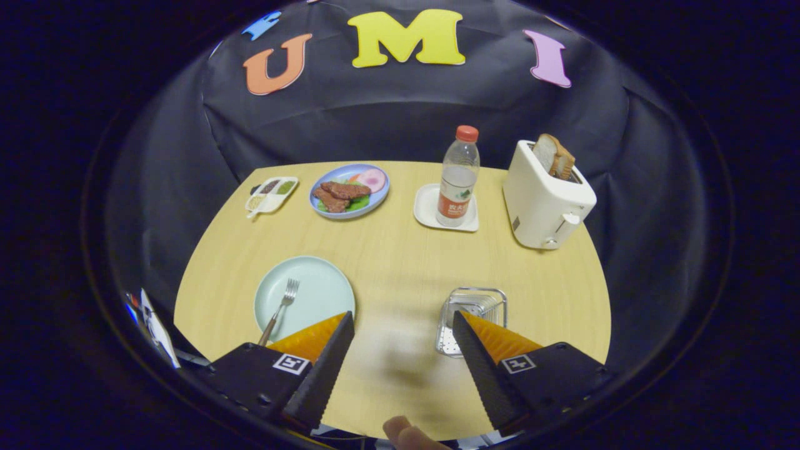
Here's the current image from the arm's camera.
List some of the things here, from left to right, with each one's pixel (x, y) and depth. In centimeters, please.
- silver fork: [292, 285]; 32.1 cm
- light green plate: [324, 292]; 31.5 cm
- cooked meat steak: [333, 205]; 42.8 cm
- cooked meat steak: [339, 190]; 44.9 cm
- blue oval plate: [341, 174]; 52.9 cm
- plastic water bottle: [461, 162]; 27.3 cm
- metal wire basket: [490, 304]; 28.6 cm
- white toaster: [543, 209]; 26.7 cm
- bread slice: [559, 162]; 26.3 cm

